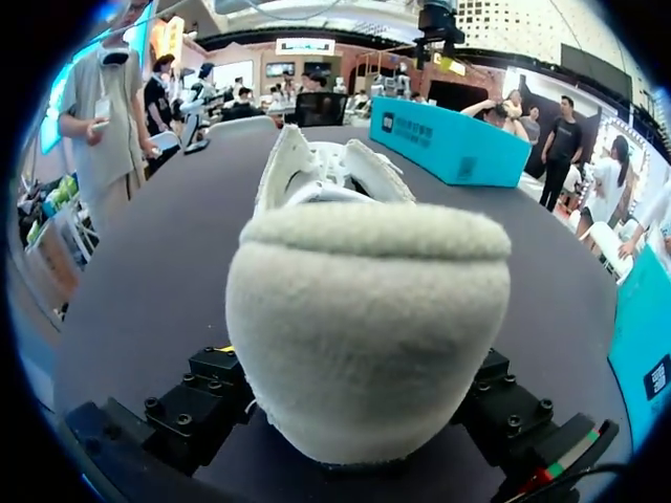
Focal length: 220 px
Tell me the distance from the viewpoint to point (266, 161). A rough figure will do.
~393 millimetres

Give an estimate of the distance between point (436, 437) and point (515, 277). A rough figure will do.
~197 millimetres

Please report the distance between the lens and point (526, 259). A rough figure will do.
~230 millimetres

What's the camera depth reading for point (436, 437)? A rough figure will do.
~93 millimetres

So how far away from us is point (515, 277) in this picture? A rough figure will do.
~203 millimetres

